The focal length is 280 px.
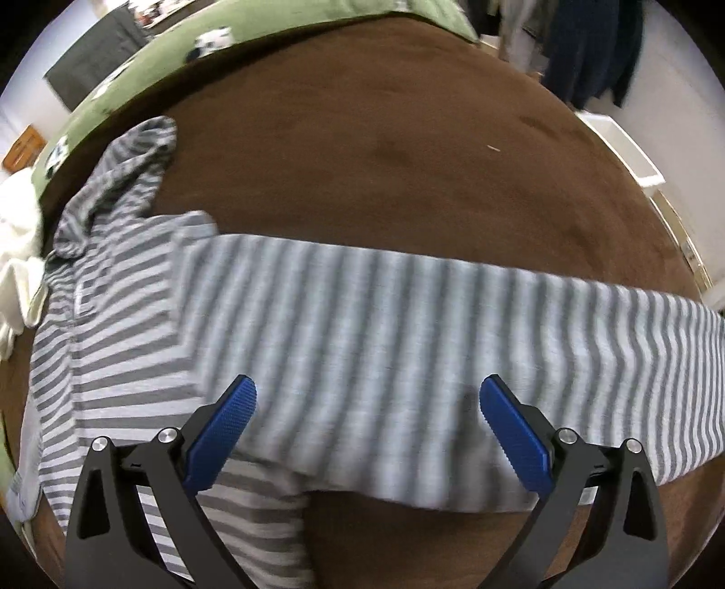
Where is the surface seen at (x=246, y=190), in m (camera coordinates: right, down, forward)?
(-0.103, -0.096, 0.216)

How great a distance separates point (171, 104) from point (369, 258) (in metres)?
0.501

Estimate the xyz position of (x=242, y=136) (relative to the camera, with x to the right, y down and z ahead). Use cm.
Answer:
(-13.4, -18.0, 24.7)

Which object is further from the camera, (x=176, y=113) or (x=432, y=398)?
(x=176, y=113)

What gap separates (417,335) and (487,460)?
7.7 cm

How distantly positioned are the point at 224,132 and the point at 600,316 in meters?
0.399

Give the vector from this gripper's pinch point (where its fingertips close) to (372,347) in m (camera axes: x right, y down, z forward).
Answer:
(0.005, -0.010, 0.012)

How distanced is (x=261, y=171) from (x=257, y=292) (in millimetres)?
129

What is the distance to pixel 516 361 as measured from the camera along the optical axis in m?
0.130

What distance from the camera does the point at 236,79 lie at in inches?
12.01

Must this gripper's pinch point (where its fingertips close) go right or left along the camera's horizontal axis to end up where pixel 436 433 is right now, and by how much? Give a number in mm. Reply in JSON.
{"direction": "right", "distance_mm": 36}

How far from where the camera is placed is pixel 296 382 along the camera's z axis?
139mm

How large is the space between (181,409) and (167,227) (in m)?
0.152

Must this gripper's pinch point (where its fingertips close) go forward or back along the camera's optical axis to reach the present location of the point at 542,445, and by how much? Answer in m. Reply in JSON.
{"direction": "back", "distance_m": 0.068}

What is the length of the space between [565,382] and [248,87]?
1.571 ft

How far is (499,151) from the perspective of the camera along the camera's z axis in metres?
0.192

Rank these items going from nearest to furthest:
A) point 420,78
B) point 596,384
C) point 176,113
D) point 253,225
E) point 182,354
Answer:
point 596,384 → point 182,354 → point 253,225 → point 420,78 → point 176,113

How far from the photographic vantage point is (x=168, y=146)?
0.795 feet

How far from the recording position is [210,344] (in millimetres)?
153

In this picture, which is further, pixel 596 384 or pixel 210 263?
pixel 210 263

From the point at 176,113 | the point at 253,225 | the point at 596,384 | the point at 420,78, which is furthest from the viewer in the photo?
the point at 176,113

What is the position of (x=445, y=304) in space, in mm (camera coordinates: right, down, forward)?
(44, 2, 147)

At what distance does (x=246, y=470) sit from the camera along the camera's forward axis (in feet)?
0.412

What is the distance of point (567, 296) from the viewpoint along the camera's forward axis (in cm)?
13.9

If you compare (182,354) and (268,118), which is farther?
(268,118)

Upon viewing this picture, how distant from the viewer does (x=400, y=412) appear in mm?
128

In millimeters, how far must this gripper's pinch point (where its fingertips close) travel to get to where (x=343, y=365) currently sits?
14
